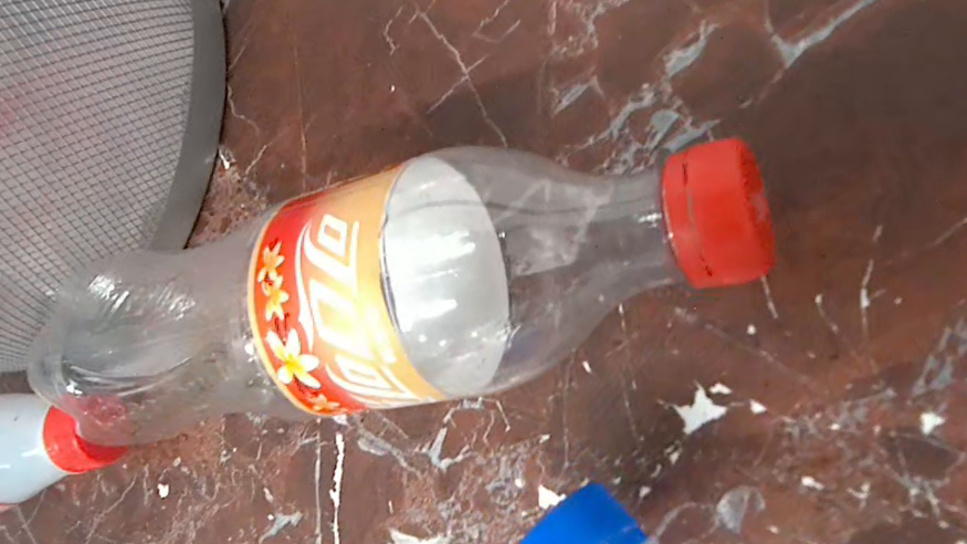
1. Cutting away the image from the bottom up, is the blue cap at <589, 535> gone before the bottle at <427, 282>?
yes
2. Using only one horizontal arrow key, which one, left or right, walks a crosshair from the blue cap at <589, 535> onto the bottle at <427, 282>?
left
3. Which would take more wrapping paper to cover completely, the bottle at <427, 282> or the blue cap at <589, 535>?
the bottle
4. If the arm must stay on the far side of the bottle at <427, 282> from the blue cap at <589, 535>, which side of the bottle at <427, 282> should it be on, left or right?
left
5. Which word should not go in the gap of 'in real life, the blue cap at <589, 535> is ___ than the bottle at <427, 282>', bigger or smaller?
bigger
